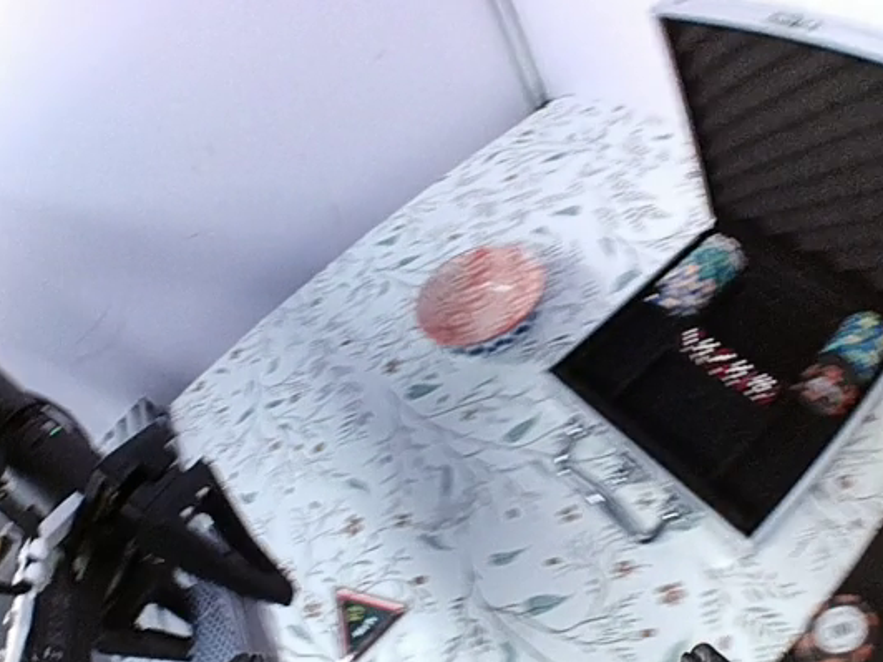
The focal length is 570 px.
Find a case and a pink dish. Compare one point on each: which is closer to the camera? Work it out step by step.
Case: at (830, 123), depth ≈ 25.7 cm
Pink dish: at (487, 289), depth ≈ 52.0 cm
Compare the depths: 25.7 < 52.0
Closer: case
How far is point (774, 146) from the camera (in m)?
0.317
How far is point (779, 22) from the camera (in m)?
0.228
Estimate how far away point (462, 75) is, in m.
0.712
